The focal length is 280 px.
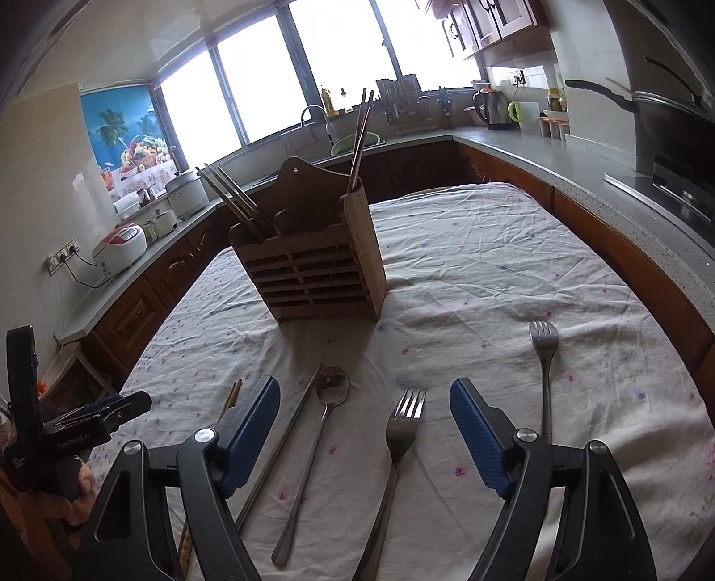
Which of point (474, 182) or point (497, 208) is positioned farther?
point (474, 182)

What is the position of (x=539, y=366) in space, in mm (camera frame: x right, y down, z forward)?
(150, 51, 198)

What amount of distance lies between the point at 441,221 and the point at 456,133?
1.025 meters

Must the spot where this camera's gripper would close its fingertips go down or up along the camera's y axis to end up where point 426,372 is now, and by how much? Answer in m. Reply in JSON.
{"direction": "down", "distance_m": 0.021}

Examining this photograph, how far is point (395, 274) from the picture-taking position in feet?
1.199

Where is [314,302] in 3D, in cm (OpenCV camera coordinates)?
(-5.7, -0.5, 31.5)

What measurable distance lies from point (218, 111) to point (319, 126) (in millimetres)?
996

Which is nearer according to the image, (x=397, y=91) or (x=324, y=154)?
(x=397, y=91)

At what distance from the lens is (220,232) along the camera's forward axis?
149.6cm

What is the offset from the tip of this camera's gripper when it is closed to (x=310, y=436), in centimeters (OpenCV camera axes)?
(-4.6, 7.3, 8.2)

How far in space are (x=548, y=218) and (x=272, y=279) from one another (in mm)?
443

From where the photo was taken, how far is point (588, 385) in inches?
6.41

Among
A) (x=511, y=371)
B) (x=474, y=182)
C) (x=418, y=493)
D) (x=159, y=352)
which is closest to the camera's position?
(x=418, y=493)

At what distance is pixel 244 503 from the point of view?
0.547 feet

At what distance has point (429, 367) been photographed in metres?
0.237

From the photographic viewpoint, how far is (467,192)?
529 millimetres

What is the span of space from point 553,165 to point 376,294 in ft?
1.780

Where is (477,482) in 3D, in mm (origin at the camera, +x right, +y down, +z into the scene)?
(77, 117, 146)

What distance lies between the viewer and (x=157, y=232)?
1.238 metres

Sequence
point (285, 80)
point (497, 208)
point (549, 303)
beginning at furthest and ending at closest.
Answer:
point (285, 80) → point (497, 208) → point (549, 303)

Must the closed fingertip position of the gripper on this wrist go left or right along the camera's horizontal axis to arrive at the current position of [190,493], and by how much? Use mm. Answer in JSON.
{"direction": "left", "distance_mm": 43}

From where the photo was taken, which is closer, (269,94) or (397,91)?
(397,91)

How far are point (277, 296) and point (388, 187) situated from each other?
48.29 inches

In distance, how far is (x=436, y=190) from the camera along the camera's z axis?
0.577 m

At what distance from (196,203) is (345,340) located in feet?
5.876

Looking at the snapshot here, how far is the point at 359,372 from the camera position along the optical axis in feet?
0.831

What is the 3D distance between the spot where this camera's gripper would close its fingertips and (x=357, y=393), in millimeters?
115
